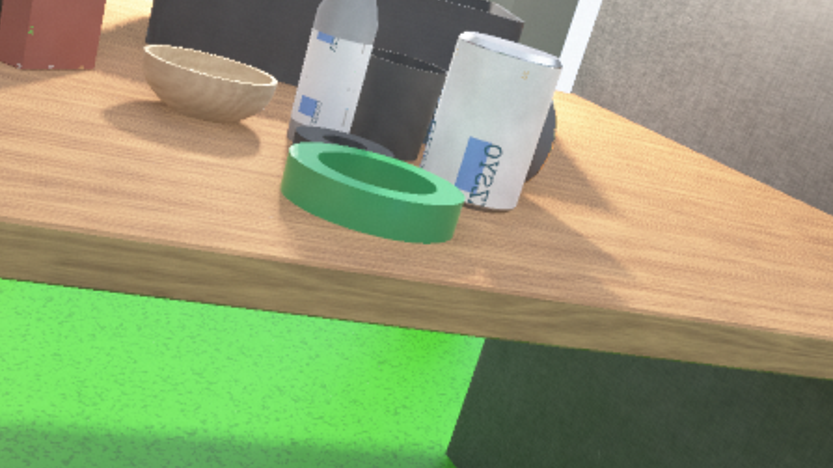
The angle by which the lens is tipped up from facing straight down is 75°.
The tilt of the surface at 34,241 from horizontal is 90°.
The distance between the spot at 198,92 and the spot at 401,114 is 0.160 meters.
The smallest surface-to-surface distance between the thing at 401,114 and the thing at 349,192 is 0.112 meters.
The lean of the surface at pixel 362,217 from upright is 0°.
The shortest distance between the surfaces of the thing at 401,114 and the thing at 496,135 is 0.039 meters.
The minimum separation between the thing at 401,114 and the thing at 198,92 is 0.064 meters.
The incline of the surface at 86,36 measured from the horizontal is 90°.
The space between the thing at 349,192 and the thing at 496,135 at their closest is 0.038 meters.
